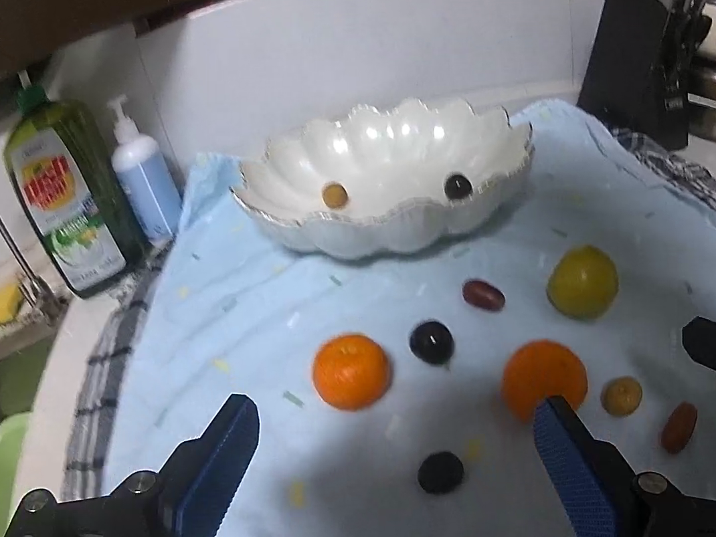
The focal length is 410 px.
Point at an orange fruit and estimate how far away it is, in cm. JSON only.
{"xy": [352, 373], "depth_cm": 21.9}
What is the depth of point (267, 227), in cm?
30.8
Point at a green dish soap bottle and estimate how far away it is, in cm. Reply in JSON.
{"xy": [73, 201], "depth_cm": 32.2}
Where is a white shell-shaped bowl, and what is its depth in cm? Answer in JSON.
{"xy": [393, 159], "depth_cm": 46.8}
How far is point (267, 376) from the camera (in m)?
0.261
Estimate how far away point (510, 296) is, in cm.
28.4
